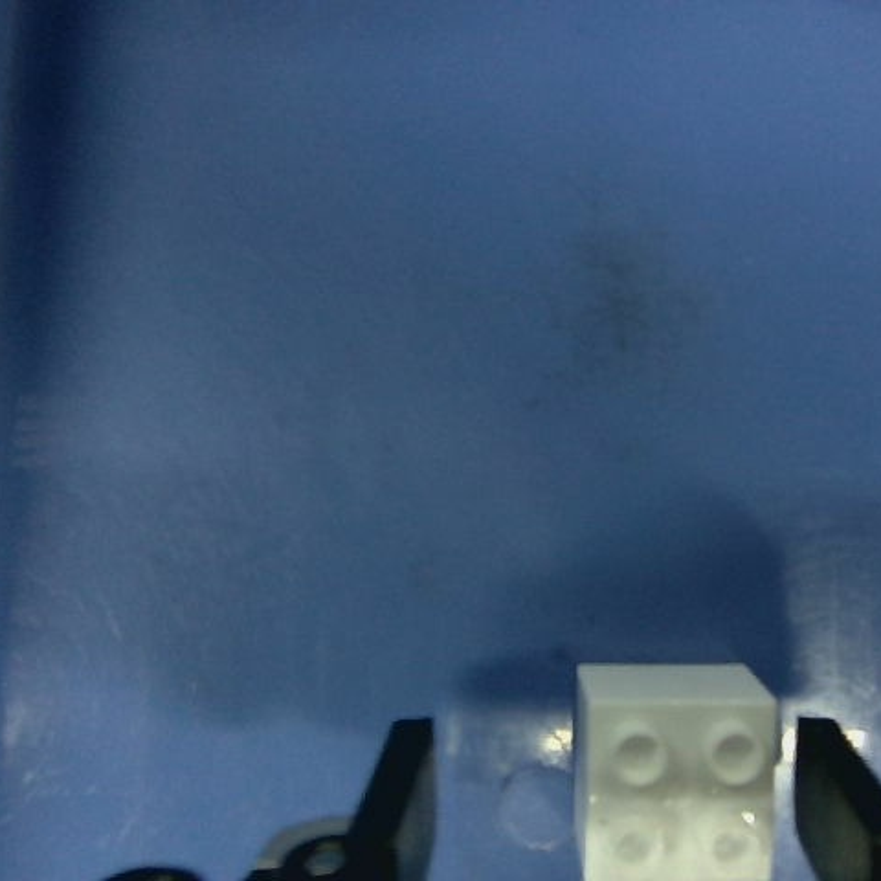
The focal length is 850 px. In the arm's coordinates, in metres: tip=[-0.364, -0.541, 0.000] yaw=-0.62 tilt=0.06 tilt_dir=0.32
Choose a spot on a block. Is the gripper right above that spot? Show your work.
Block: pixel (674, 738)
Going straight down, the gripper lands at: (621, 748)
Gap right in the picture ≈ 0.007 m
Gap up in the picture ≈ 0.010 m
Picture right, in the arm's axes = (cos(yaw), sin(yaw)) = (cos(-0.62), sin(-0.62)) = (0.814, -0.581)
Picture up, in the arm's axes = (-sin(yaw), cos(yaw)) = (0.581, 0.814)
Move = gap right × picture right + gap up × picture up = 0.007 × (0.814, -0.581) + 0.010 × (0.581, 0.814) = (0.012, 0.004) m
New position = tip + move = (-0.364, -0.541) + (0.012, 0.004) = (-0.352, -0.537) m
Distance to move = √(0.012² + 0.004²) = 0.013 m
Lined up (within 0.02 m)? 0.013 < 0.02, so yes
